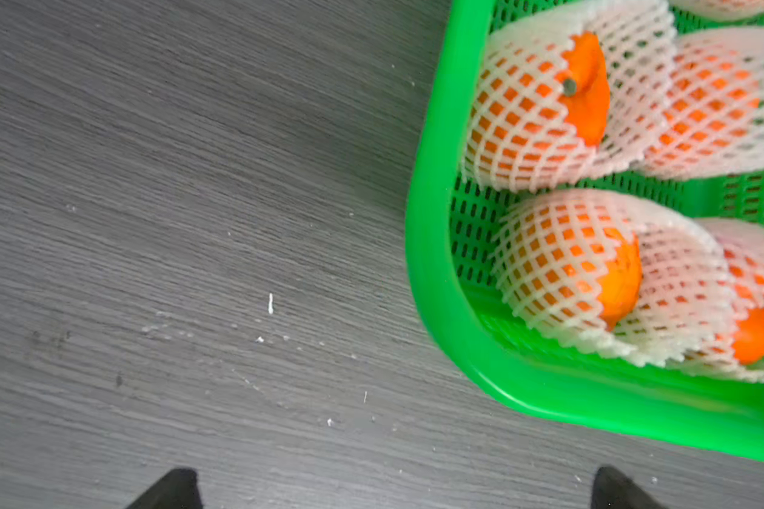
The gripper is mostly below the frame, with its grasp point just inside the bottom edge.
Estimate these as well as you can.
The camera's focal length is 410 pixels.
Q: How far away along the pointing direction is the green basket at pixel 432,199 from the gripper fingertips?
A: 66 millimeters
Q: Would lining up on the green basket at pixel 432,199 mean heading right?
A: yes
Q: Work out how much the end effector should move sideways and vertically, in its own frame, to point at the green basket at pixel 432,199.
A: 16 millimeters to the right; 46 millimeters up
